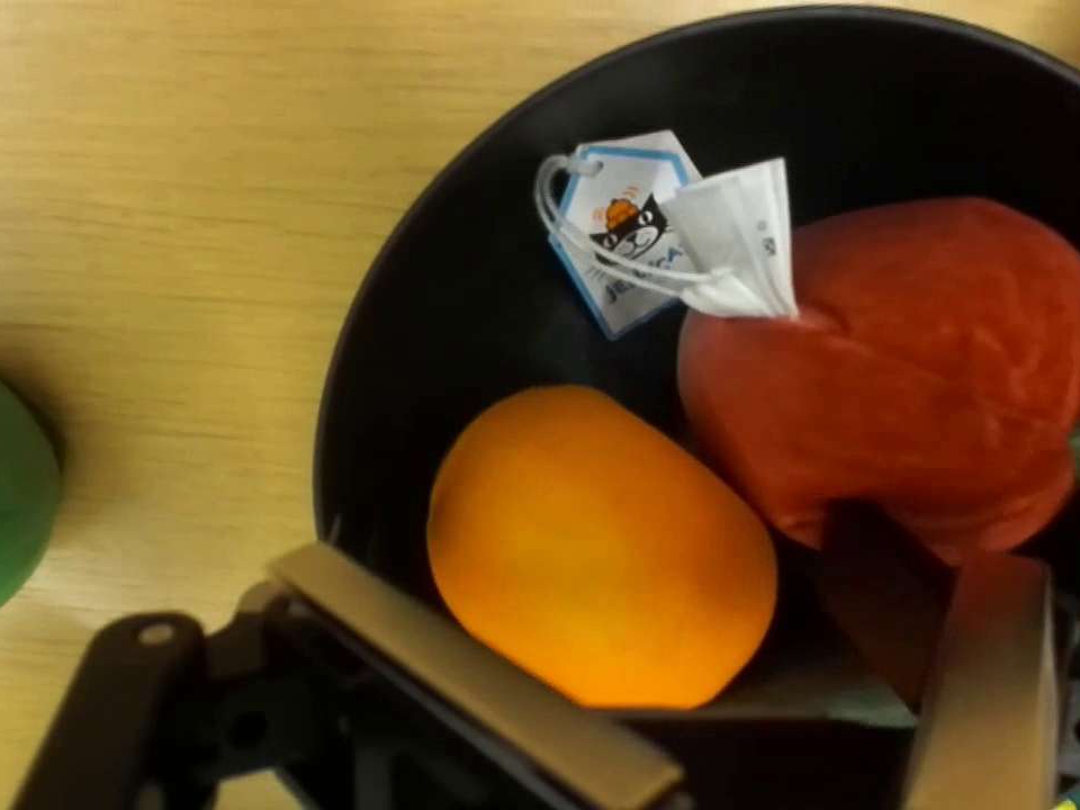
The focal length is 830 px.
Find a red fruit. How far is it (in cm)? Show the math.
Pixel: (906, 372)
Endpoints: (801, 228), (1031, 535)
Size in pixels = sqrt((1031 - 801)^2 + (535 - 228)^2) = 384 px
Physical size ≈ 6.9 cm
Distance = focal length * physical size / size in pixels = 830 * 6.9 / 384 = 14.9 cm
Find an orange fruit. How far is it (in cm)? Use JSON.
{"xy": [604, 550], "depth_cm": 15.3}
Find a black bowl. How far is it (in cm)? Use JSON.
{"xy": [467, 293], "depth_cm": 19.2}
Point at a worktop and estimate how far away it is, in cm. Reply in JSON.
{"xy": [176, 224], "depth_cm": 21.4}
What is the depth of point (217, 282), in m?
0.217
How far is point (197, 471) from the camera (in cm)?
23.2
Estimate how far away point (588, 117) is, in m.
0.163
